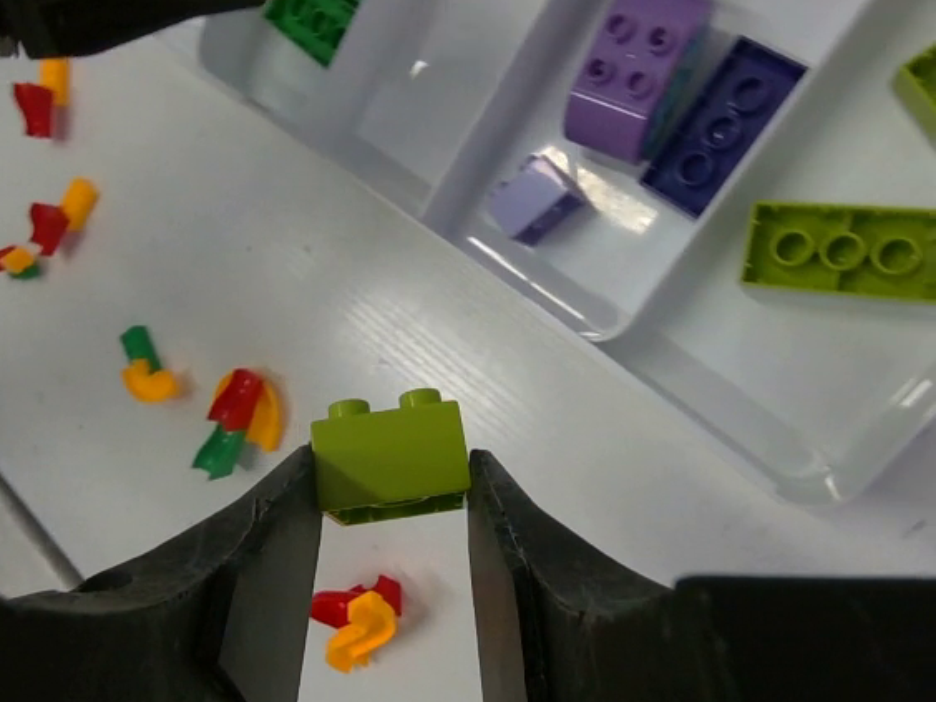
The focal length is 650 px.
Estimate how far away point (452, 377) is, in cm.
32.9
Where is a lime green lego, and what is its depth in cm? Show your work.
Pixel: (860, 251)
Opposite edges: (838, 292), (843, 206)
Apparent size = sqrt((843 - 838)^2 + (292 - 206)^2) = 86 px
Physical size: about 3.1 cm
Distance from the camera = focal length * physical size / apparent size = 650 * 3.1 / 86 = 23.4 cm
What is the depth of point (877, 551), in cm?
25.3
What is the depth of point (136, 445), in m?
0.436
